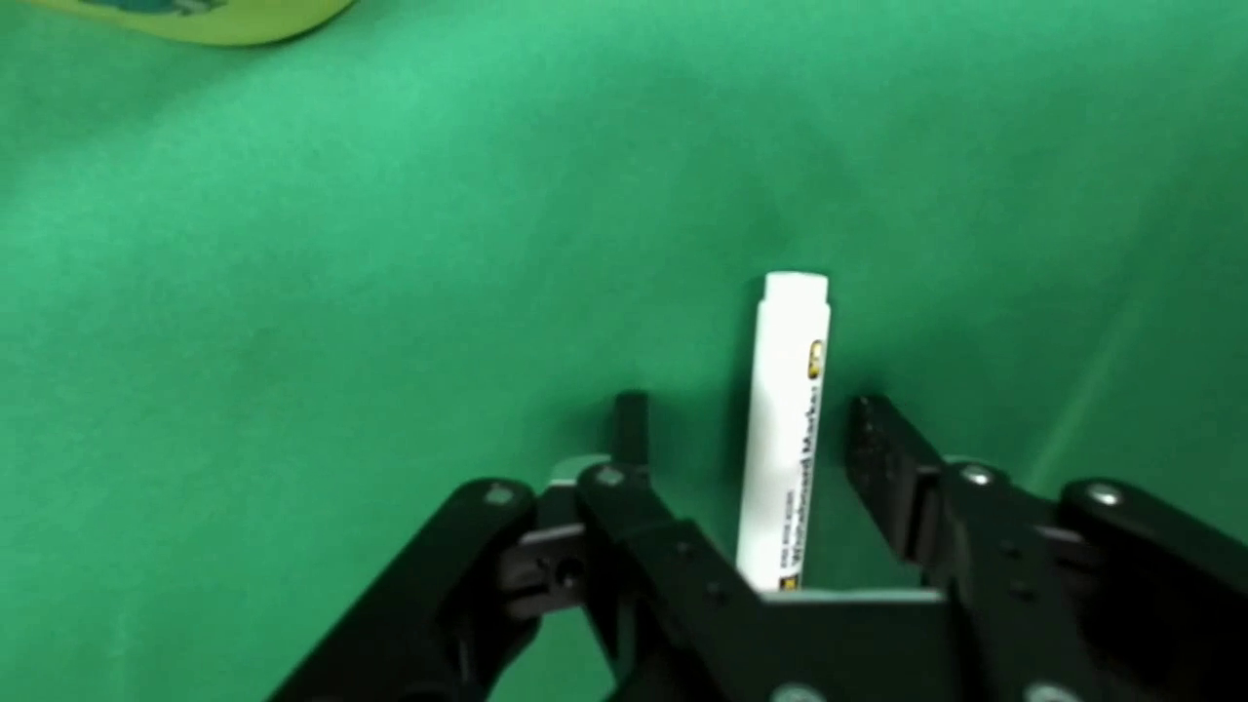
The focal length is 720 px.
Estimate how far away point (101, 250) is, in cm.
15.3
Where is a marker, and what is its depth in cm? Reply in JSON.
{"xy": [785, 430], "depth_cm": 15.2}
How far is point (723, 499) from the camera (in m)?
0.170
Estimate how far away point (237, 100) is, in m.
0.145
